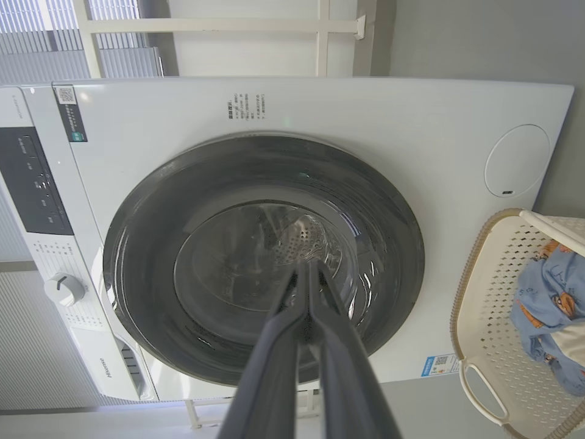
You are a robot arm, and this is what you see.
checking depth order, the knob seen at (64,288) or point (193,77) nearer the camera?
Looks like point (193,77).

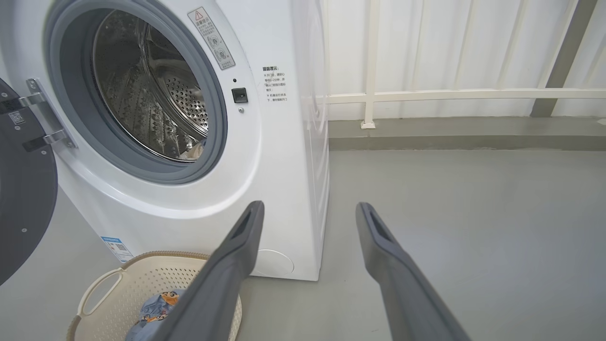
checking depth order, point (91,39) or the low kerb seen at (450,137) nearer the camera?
Looks like point (91,39).

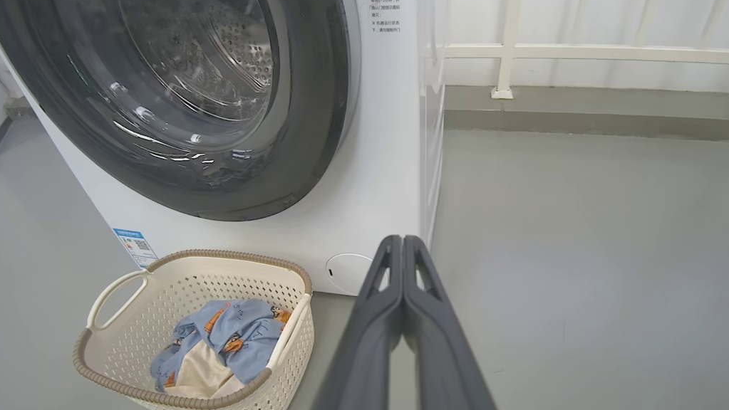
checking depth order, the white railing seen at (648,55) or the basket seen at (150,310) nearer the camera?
Looks like the basket.

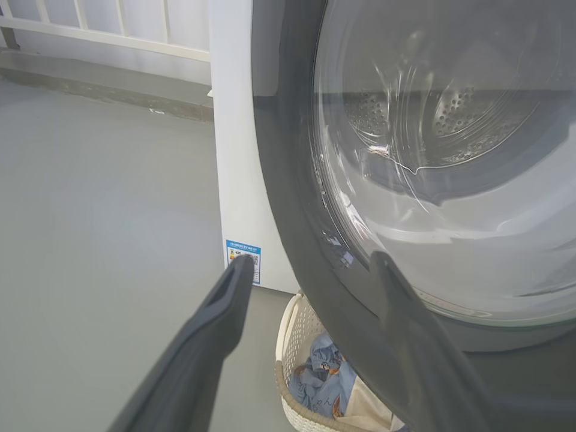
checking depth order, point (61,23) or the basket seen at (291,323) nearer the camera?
Looks like the basket seen at (291,323).

